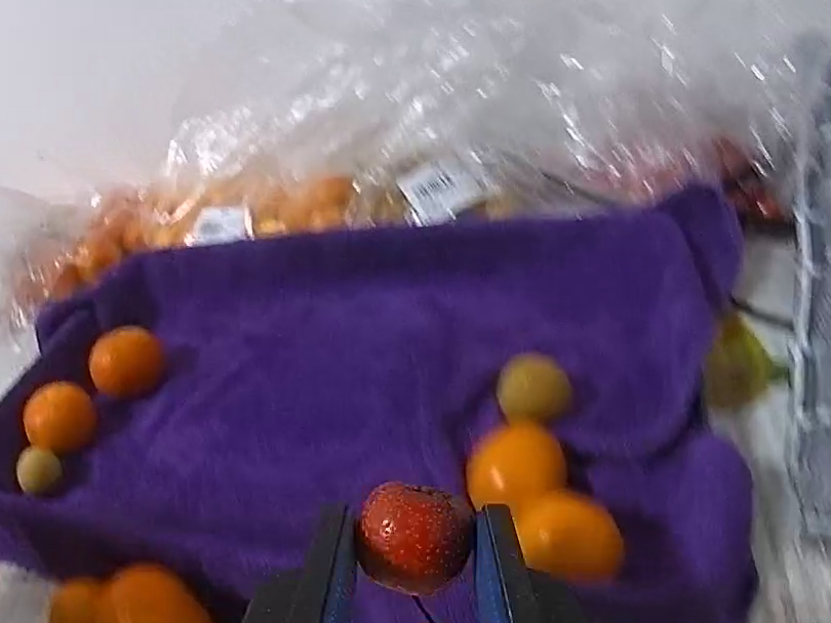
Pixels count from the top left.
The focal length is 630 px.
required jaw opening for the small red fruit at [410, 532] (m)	0.02
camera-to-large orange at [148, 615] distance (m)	0.17
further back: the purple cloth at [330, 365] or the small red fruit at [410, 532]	purple cloth
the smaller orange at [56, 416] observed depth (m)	0.28
